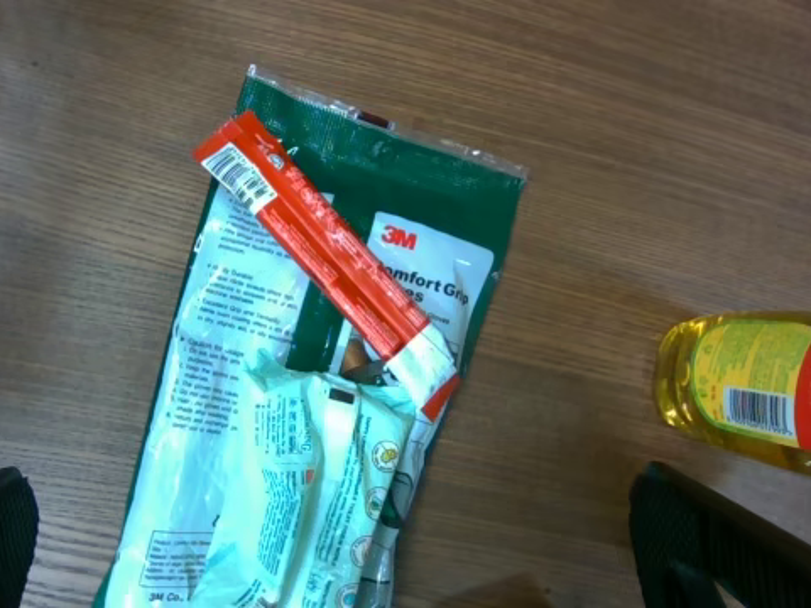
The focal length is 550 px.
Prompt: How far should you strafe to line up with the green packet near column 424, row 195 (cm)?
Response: right: 3.7

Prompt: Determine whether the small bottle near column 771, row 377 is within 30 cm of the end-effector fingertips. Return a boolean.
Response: True

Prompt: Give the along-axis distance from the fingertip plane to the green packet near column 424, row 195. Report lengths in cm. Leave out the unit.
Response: 18.3

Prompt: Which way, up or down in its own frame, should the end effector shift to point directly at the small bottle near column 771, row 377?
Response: down

